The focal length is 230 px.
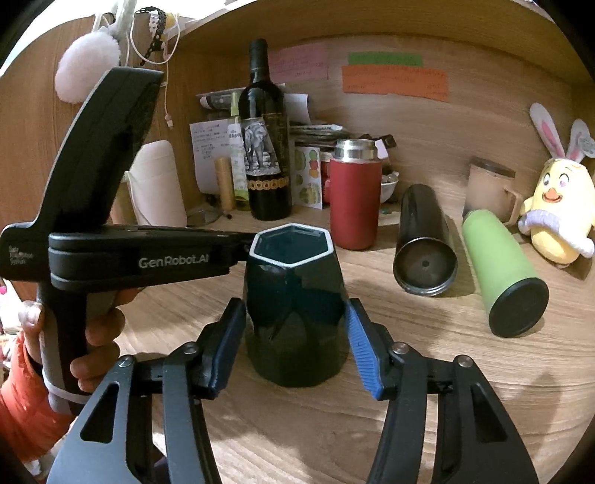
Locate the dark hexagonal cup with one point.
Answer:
[296, 302]

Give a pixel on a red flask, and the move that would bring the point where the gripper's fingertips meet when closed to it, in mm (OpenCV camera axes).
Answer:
(355, 201), offset (67, -87, 112)

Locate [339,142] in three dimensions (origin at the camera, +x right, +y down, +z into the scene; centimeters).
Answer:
(5.2, -11.8, 23.4)

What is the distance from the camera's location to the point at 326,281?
10.9 centimetres

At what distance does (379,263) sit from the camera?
249 millimetres

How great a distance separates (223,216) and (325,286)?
1.083ft

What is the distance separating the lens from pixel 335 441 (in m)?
0.096

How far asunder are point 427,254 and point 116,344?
0.259 meters

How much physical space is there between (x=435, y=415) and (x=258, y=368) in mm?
126

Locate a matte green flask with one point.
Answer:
[502, 268]

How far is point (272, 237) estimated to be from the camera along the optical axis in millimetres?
133

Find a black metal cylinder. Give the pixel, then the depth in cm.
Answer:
(424,242), 17.7 cm

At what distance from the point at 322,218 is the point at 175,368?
1.074 feet

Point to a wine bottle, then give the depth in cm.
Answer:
(266, 149), 30.6 cm

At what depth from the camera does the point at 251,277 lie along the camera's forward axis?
0.112 metres

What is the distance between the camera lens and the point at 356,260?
258 millimetres

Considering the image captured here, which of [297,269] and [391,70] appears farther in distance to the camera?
[391,70]

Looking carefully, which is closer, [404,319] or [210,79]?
[404,319]

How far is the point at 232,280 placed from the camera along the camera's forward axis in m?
0.237

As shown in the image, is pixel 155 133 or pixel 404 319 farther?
pixel 155 133

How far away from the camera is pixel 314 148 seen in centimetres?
34.5

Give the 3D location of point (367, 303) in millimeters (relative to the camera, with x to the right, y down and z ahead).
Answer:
(67, 51, 197)

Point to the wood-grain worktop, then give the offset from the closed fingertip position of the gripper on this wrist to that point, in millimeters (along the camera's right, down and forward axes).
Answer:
(459, 332), offset (142, 37, 21)
